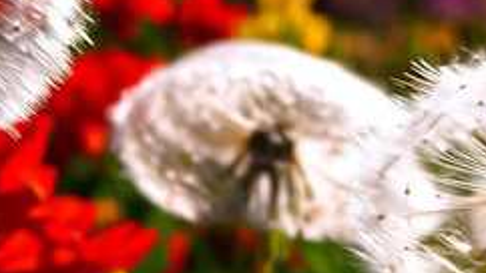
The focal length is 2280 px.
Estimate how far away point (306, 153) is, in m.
0.376
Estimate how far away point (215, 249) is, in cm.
54.1
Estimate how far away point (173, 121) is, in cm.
37.6
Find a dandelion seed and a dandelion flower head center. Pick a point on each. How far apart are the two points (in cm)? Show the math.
Dandelion seed: pixel (250, 137), depth ≈ 37.2 cm
Dandelion flower head center: pixel (274, 173), depth ≈ 36.9 cm
Difference across the image ≈ 0.7 cm
Depth difference = 37.2 − 36.9 = 0.3 cm
Straight-line distance = √(difference across the image² + depth difference²) = √(0.7² + 0.3²) = 0.8 cm
